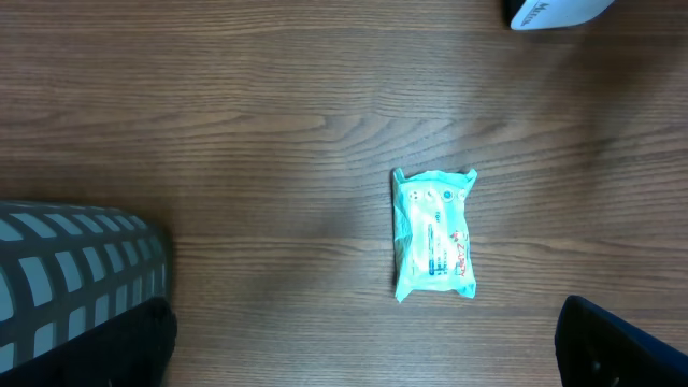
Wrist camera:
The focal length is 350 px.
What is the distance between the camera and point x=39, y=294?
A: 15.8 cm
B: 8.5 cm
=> A
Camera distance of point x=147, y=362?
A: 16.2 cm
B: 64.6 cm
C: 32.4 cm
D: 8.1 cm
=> D
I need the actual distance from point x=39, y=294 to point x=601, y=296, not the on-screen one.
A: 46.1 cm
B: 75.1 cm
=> A
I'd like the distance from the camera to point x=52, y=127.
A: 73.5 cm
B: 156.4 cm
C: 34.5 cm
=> C
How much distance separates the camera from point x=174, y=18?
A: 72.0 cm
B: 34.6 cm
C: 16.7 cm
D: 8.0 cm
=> B
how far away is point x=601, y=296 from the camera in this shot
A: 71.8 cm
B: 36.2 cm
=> B
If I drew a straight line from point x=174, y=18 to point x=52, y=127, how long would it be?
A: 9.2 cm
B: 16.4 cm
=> B
